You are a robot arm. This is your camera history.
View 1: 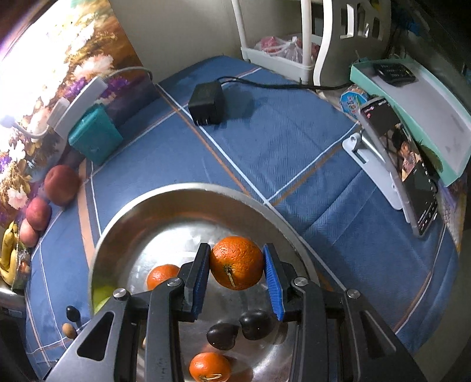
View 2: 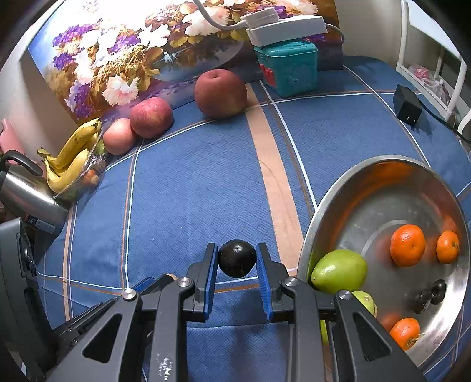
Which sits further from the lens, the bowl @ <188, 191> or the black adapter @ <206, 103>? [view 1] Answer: the black adapter
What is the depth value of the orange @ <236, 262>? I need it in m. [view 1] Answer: 0.099 m
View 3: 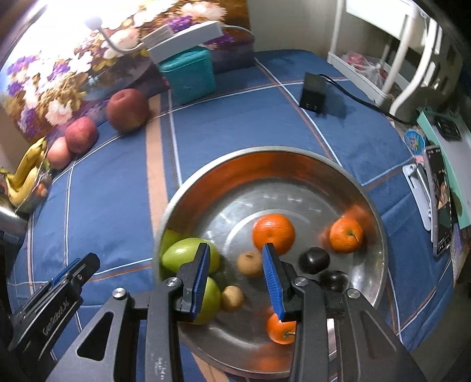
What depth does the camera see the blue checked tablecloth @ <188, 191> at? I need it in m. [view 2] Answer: 0.212 m
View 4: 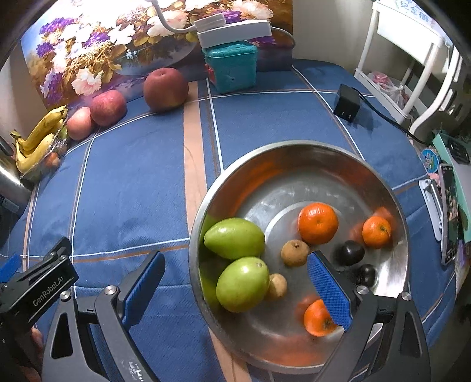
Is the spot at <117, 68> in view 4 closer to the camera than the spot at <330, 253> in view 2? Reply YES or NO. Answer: NO
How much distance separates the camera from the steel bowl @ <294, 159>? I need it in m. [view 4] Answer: 0.187 m
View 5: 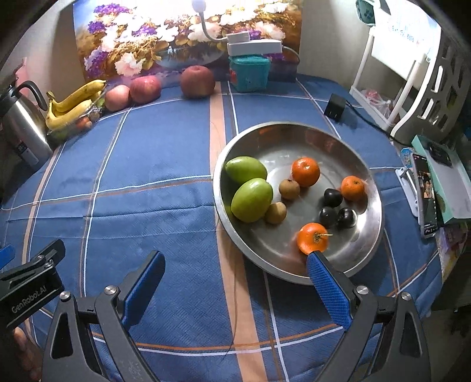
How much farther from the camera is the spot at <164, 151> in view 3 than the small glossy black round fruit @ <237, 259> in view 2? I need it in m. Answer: 0.122 m
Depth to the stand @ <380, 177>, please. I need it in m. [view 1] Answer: 0.162 m
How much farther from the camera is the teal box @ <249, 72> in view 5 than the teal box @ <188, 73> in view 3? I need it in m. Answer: 0.092 m
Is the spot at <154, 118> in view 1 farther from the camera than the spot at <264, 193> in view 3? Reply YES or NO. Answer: YES
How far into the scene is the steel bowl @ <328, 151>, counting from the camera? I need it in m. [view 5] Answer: 0.255 m
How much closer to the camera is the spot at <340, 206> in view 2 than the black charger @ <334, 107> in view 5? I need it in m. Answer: 0.159 m
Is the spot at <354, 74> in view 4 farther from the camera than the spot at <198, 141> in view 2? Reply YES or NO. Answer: YES
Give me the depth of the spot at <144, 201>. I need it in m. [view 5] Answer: 0.221 m
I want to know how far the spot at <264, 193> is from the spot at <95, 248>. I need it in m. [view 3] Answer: 0.241 m
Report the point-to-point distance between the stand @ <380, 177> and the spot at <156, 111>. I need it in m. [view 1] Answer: 0.365 m
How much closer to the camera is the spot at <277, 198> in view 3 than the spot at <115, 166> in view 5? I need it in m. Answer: 0.058 m
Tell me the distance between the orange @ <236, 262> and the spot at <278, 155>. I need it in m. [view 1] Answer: 0.141 m
